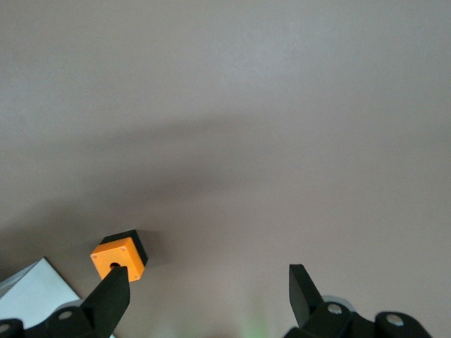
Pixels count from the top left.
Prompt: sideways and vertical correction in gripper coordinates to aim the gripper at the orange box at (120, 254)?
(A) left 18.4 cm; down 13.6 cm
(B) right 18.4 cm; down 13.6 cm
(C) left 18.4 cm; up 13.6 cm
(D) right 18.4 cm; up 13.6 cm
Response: (A) left 18.4 cm; down 13.6 cm

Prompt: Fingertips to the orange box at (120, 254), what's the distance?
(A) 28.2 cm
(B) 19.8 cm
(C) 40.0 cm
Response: (C) 40.0 cm

